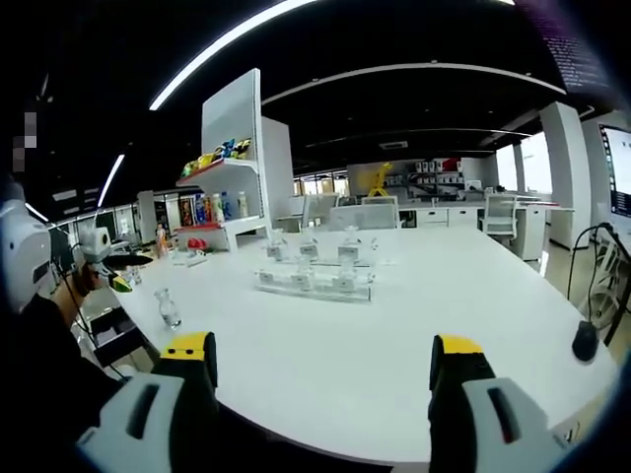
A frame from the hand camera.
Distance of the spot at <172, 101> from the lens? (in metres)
Looks like 2.055 metres.

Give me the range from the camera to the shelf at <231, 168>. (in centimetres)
Estimated at 117.0 centimetres.

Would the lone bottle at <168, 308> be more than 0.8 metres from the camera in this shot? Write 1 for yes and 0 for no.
0

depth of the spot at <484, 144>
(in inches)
It's 169.6 inches away.

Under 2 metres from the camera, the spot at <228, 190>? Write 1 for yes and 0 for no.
1

